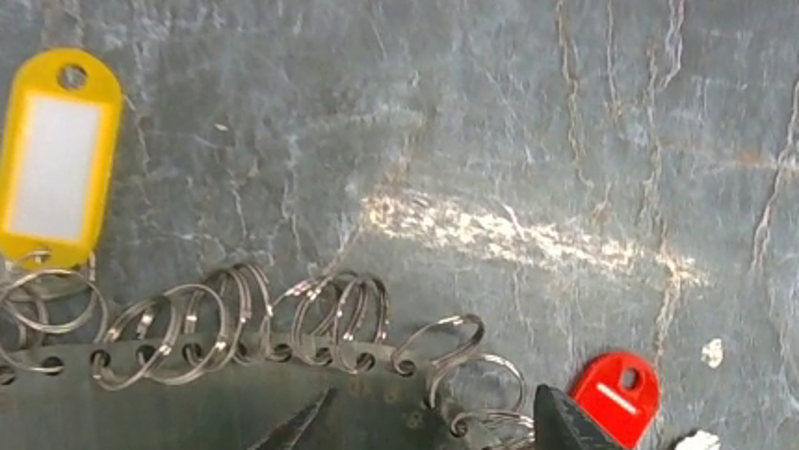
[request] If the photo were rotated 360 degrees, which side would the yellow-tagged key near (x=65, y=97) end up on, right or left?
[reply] left
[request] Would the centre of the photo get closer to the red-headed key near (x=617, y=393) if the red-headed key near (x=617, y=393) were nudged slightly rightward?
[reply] no
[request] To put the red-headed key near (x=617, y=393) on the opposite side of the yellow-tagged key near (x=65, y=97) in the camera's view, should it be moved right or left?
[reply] left
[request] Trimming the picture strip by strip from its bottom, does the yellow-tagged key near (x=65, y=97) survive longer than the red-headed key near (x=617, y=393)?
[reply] yes
